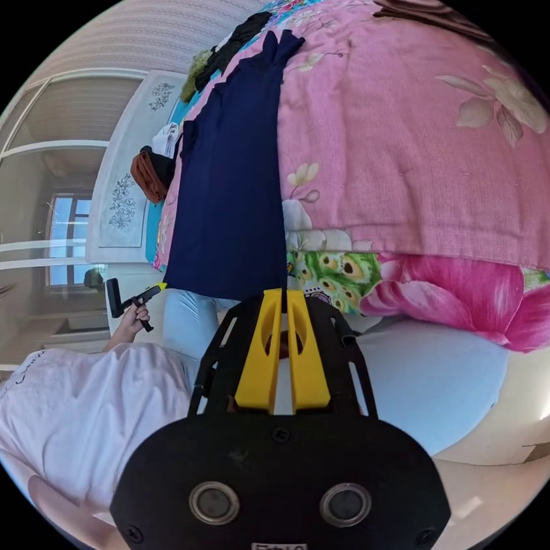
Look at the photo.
- What distance separates the surface at <383, 217> from the camera (metres)? Reply in plain English.
- About 0.12 meters from the camera.
- Tell me how far into the scene the surface at <120, 240> sits, measured from the camera. In metres, please. Reply in plain English.
- Maybe 0.97 meters.
- What distance separates the surface at <422, 205> from the surface at <184, 326> (metres)? Reply in plain English.
- Around 0.52 meters.
